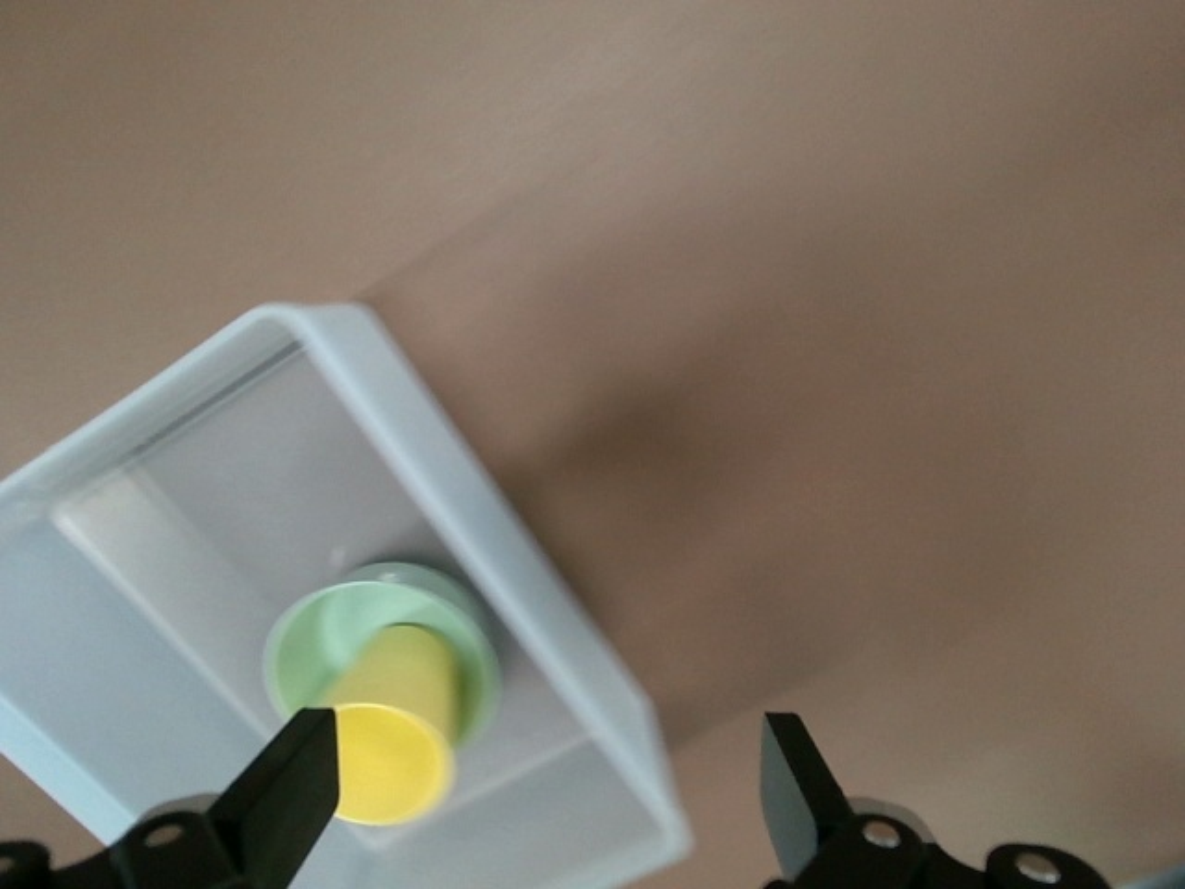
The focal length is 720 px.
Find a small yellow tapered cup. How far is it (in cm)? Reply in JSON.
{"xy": [395, 732], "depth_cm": 34.7}
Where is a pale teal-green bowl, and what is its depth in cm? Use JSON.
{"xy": [315, 639], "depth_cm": 42.1}
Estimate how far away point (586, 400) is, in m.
0.391
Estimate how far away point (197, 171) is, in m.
0.348
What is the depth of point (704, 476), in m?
0.408
